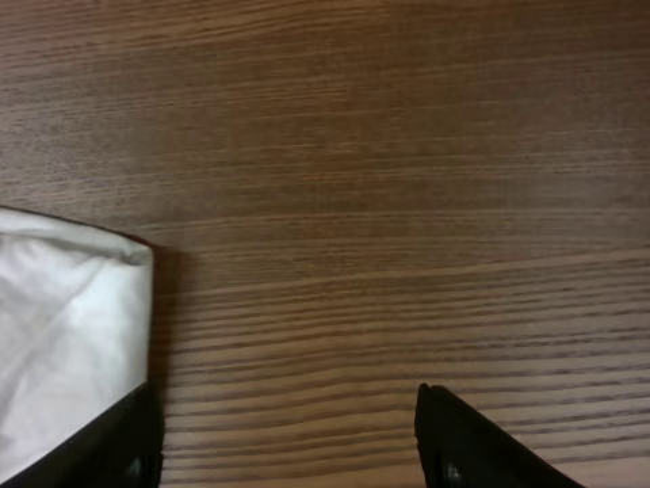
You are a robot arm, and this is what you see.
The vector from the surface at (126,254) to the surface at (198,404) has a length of 8.6 cm.
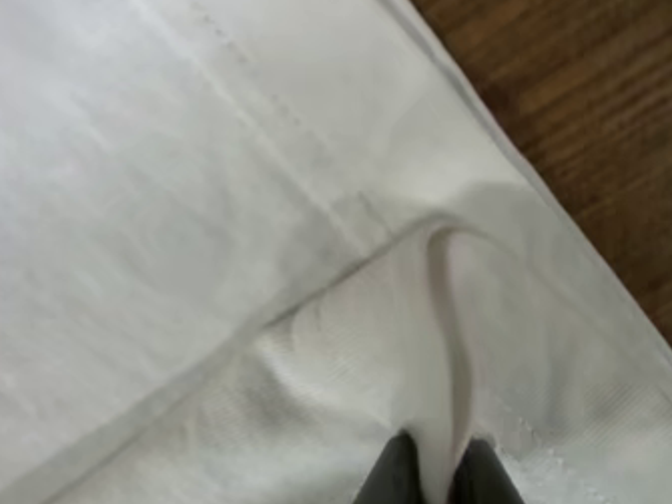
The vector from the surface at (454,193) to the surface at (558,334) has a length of 2.6 cm.
